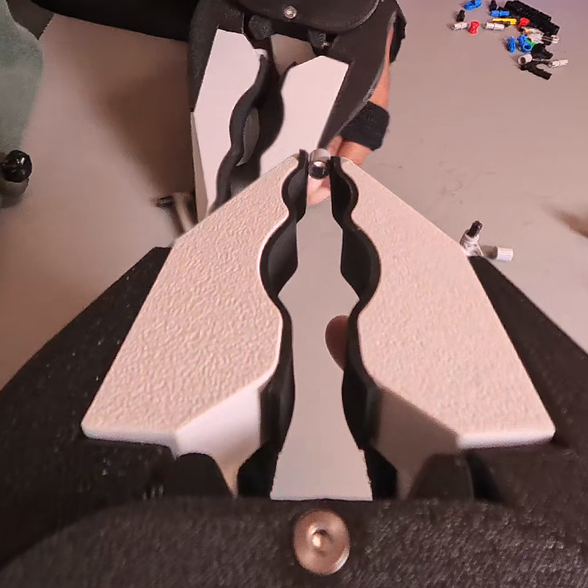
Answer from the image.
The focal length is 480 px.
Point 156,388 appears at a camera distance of 0.074 m.
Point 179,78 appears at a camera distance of 0.302 m.
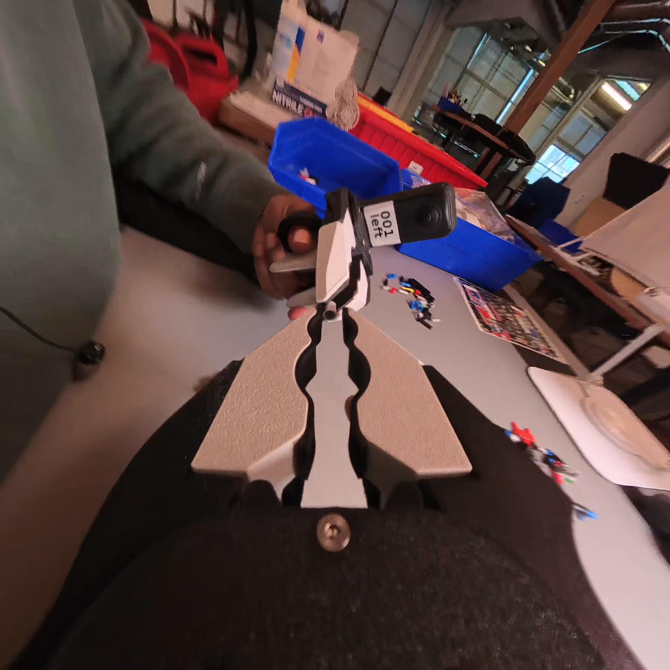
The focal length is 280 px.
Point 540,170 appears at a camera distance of 4.994 m.
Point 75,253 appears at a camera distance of 0.176 m.
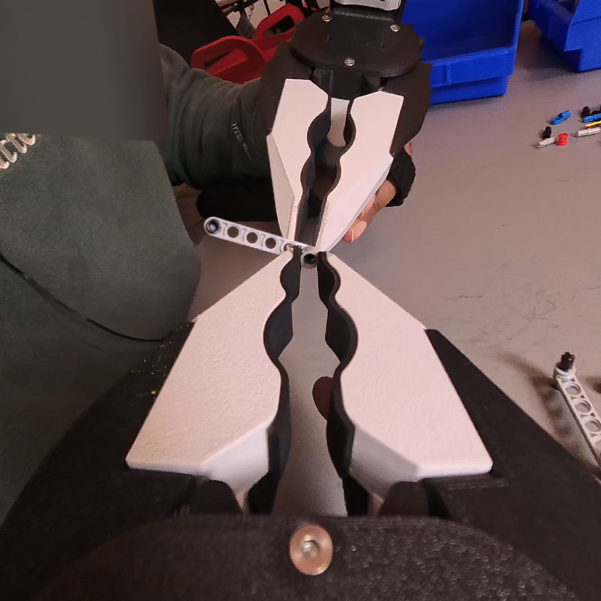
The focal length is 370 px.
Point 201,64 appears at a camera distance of 0.865 m.
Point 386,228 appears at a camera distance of 0.294 m.
